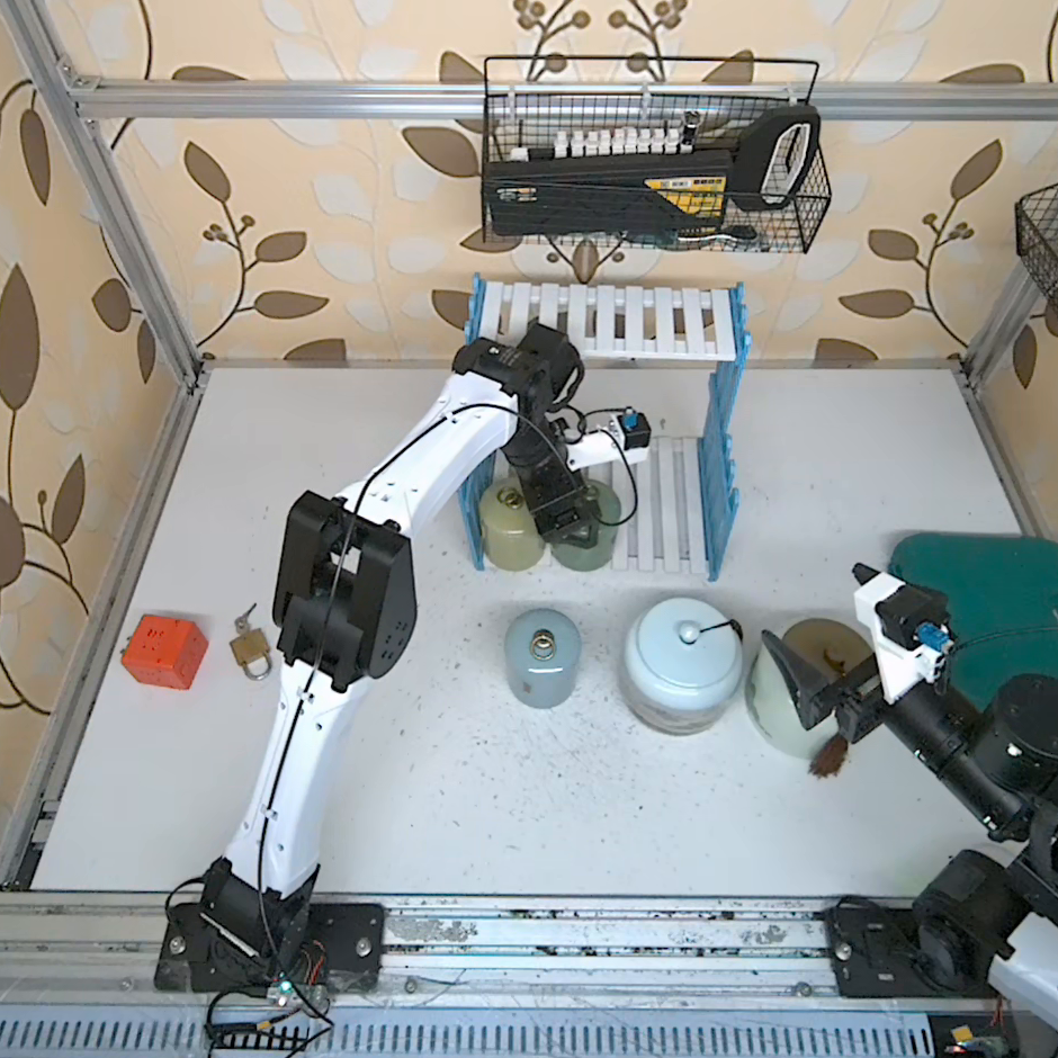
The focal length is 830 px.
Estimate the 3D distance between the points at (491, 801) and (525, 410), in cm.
41.6
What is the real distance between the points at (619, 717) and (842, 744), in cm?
22.6
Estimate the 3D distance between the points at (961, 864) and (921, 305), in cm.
76.6
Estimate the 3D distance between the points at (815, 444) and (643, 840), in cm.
62.4
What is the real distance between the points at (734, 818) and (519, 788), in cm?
21.9
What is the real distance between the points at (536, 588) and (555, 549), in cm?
5.3
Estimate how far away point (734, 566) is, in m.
1.017
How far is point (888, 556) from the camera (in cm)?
101.9
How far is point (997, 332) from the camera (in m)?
1.183
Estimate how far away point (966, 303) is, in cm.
117.9
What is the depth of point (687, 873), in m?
0.803
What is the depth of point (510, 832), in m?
0.827
